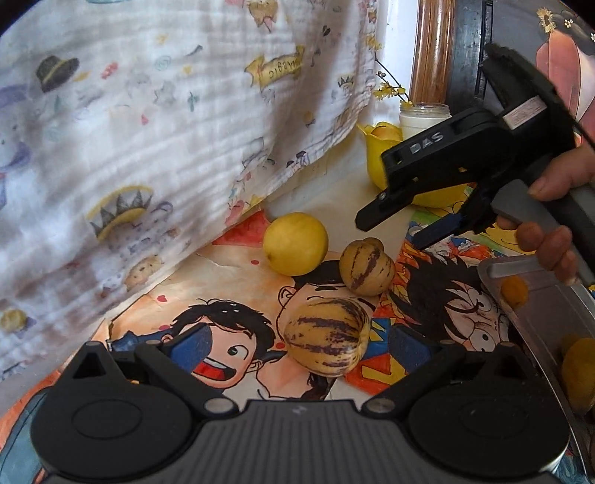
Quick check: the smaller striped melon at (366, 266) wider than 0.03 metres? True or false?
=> True.
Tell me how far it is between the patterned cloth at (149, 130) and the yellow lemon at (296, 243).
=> Roughly 0.147 metres.
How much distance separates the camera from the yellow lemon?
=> Roughly 0.227 metres.
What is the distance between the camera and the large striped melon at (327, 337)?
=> Roughly 0.146 metres.
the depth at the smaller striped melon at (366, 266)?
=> Roughly 0.214 metres.
